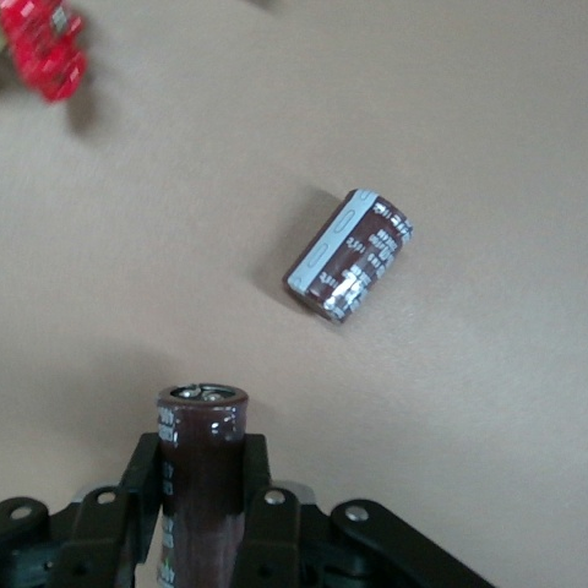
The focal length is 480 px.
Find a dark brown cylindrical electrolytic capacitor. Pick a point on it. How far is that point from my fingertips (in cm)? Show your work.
Where the fingertips would meet: pixel (201, 478), depth ≈ 16.4 cm
Dark brown cylindrical electrolytic capacitor: pixel (354, 248), depth ≈ 17.3 cm
Forward = object depth - fingertip depth = 17.3 - 16.4 = 0.9 cm
Right of the fingertips ≈ 5.5 cm
Down from the fingertips ≈ -8.1 cm
Straight-line distance = √(forward² + right² + down²) = √(0.9² + 5.5² + (-8.1)²) = 9.8 cm
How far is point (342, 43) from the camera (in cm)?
20.0
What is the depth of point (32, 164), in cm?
18.7
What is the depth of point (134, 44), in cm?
19.0
